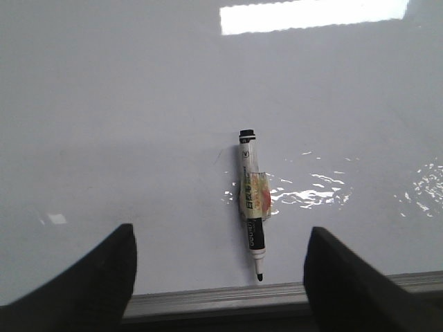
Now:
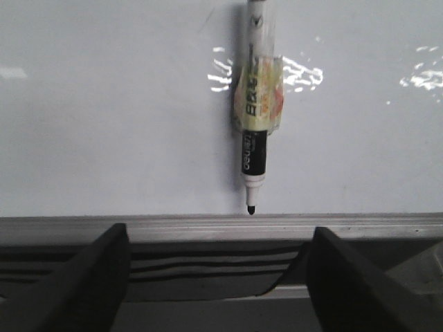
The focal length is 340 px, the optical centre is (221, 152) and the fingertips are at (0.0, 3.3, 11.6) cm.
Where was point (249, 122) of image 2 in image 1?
[249, 213]
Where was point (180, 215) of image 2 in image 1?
[212, 289]
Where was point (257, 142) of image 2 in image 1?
[256, 226]
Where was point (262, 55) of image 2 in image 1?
[251, 172]
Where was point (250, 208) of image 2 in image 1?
[259, 276]
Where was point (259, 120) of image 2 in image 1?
[255, 211]
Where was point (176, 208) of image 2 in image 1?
[208, 283]
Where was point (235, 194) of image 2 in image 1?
[249, 270]
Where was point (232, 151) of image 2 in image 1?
[243, 237]
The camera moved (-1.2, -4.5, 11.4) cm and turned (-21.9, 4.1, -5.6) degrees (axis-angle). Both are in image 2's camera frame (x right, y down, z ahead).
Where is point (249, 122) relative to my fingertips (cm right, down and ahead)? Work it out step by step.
Match in image 1: (249, 213)
Lens distortion: small
Without the rotation = (249, 213) rotated by (21.9, -4.1, 5.6) degrees = (225, 83)
Shift in y = 83 - 122 = -39 px
Pixels from centre = 83 - 152 = -69 px
Depth = (focal length * move down - pixels from centre * move ahead) / shift = (340 * (-4.5) - (-69) * 11.4) / (-39) = (-1530 - (-786.6)) / (-39) = -743.4 / (-39) = 19.1 cm
Right of the camera = (x - centre x) * depth / focal length = (249 - 221) * 19.1 / 340 = 1.6 cm
Down from the camera = (y - centre y) * depth / focal length = (122 - 152) * 19.1 / 340 = -1.7 cm
Offset = (right, down, depth) - fingertips = (1.6, -1.7, 19.1) - (0.0, 3.3, 11.6) = (1.6, -5.0, 7.5) cm
Between the fingers? no
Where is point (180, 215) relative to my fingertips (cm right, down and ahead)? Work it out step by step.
Match in image 1: (212, 289)
Lens distortion: small
Without the rotation = (212, 289) rotated by (21.9, -4.1, 5.6) degrees = (183, 150)
Shift in y = 150 - 215 = -65 px
Pixels from centre = 150 - 152 = -2 px
Depth = (focal length * move down - pixels from centre * move ahead) / shift = (340 * (-4.5) - (-2) * 11.4) / (-65) = (-1530 - (-22.8)) / (-65) = -1507.2 / (-65) = 23.2 cm
Right of the camera = (x - centre x) * depth / focal length = (180 - 221) * 23.2 / 340 = -2.8 cm
Down from the camera = (y - centre y) * depth / focal length = (215 - 152) * 23.2 / 340 = 4.3 cm
Offset = (right, down, depth) - fingertips = (-2.8, 4.3, 23.2) - (0.0, 3.3, 11.6) = (-2.8, 1.0, 11.6) cm
Between the fingers? no
